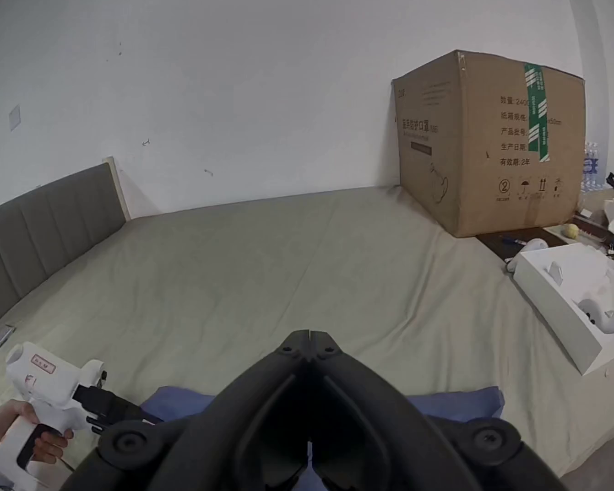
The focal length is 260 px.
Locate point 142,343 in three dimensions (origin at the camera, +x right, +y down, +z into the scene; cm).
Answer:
(-32.0, 19.7, 42.4)

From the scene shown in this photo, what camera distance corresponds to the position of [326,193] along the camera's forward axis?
45.56 inches

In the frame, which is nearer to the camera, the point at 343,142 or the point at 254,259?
the point at 254,259

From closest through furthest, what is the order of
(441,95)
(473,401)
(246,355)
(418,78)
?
(473,401) → (246,355) → (441,95) → (418,78)

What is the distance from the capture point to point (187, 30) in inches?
34.73

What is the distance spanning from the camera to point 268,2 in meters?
0.830

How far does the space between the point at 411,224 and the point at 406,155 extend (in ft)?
1.384

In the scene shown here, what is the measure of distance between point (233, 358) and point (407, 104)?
3.332ft

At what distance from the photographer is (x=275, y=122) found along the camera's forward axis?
1.103 m

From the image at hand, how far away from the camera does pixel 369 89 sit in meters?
1.015

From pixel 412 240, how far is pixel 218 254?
550 mm

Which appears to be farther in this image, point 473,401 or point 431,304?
point 431,304

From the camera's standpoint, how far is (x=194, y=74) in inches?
39.09

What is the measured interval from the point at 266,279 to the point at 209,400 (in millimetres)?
319

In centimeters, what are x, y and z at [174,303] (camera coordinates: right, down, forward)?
(-30.0, 13.7, 53.9)

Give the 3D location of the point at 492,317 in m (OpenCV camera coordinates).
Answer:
(0.326, 0.133, 0.375)

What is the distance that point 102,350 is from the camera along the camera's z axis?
1.313ft

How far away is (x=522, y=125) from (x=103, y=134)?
1889mm

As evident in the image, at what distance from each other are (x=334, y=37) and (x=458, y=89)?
73.3 cm

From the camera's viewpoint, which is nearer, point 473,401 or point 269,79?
point 473,401

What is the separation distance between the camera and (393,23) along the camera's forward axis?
85.5cm

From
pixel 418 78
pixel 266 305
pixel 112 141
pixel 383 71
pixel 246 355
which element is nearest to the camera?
pixel 246 355

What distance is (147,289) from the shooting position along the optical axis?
0.596 m
